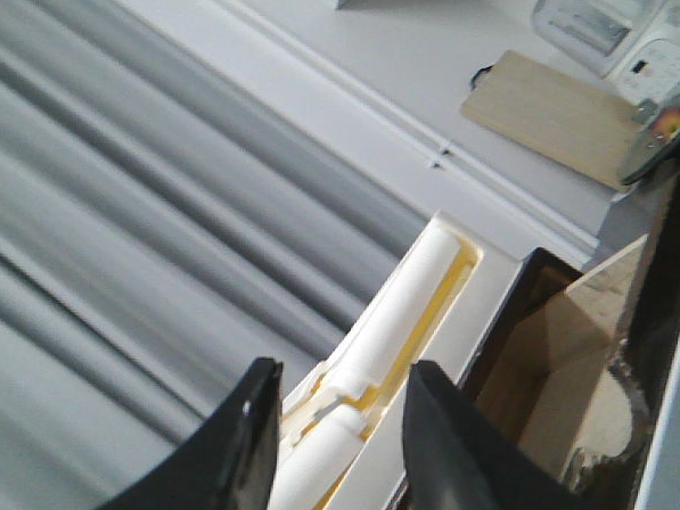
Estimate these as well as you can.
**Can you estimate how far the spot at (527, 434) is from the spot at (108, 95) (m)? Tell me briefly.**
Roughly 0.915 m.

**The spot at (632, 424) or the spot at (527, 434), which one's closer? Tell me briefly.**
The spot at (632, 424) sits closer.

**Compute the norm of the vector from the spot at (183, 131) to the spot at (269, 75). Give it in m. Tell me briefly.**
Close to 0.229 m.

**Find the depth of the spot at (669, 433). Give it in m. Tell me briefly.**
Estimated at 0.206 m.

